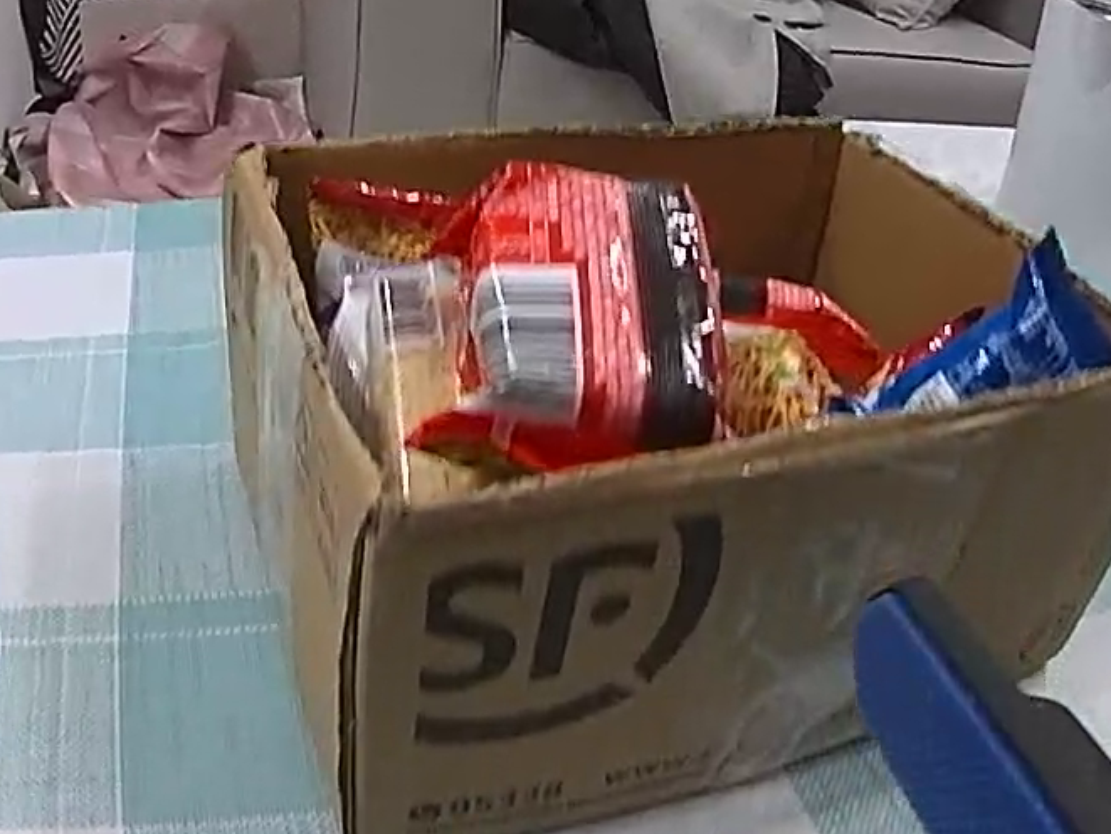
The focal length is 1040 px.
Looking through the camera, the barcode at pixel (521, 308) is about 211 mm away.
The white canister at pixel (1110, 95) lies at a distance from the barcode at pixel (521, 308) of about 793 mm.
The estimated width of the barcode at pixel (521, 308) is 21 mm.
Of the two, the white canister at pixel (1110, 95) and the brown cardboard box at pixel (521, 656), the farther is the white canister.
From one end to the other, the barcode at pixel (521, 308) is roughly 33 mm.
